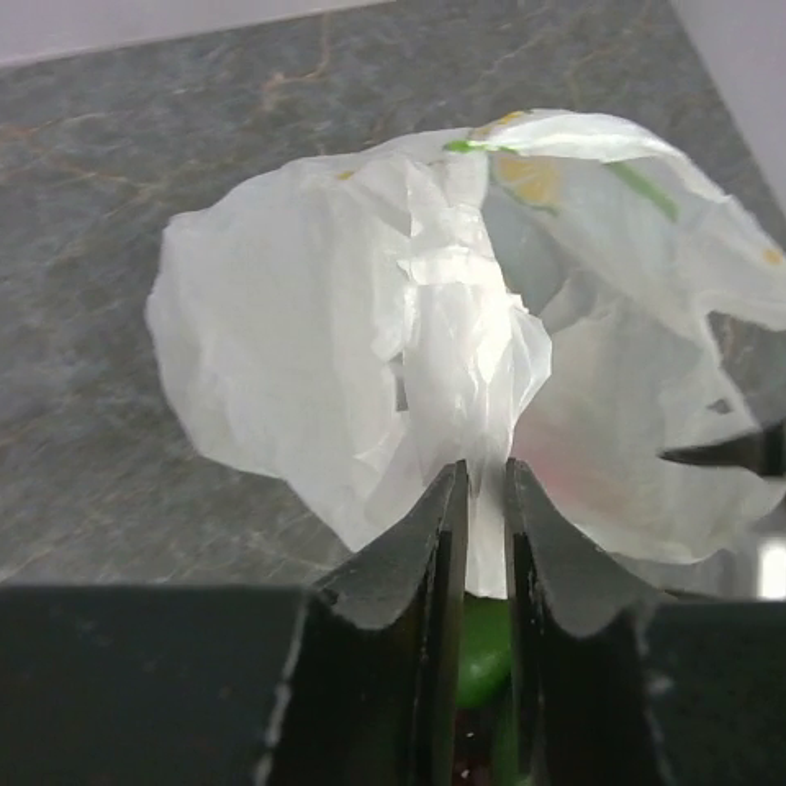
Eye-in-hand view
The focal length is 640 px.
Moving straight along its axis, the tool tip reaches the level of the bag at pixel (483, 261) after 4.4 cm.
